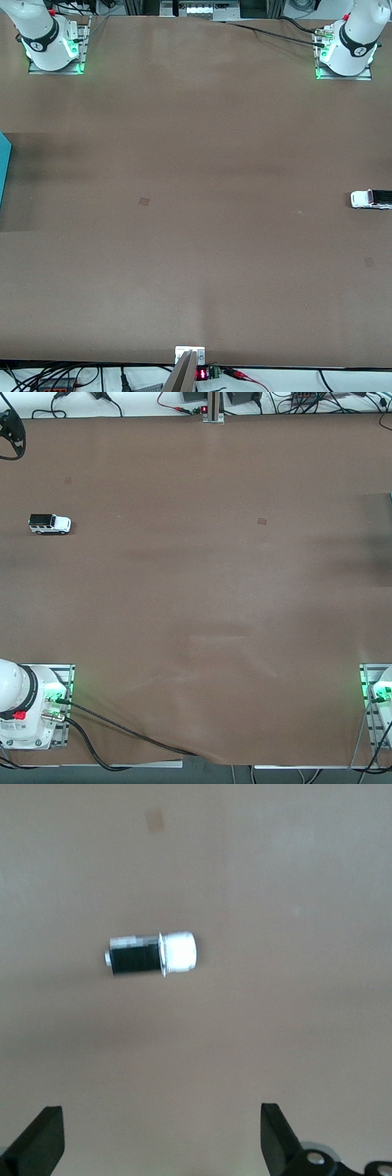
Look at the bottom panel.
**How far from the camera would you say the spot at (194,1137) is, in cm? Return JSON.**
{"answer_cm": 60.5}

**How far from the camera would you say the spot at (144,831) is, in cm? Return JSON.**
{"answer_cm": 47.7}

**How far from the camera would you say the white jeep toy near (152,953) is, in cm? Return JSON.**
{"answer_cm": 48.7}

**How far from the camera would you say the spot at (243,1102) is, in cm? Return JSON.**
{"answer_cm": 58.9}

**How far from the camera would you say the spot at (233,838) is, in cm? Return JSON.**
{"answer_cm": 48.3}

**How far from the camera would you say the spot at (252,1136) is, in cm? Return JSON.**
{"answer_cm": 60.7}

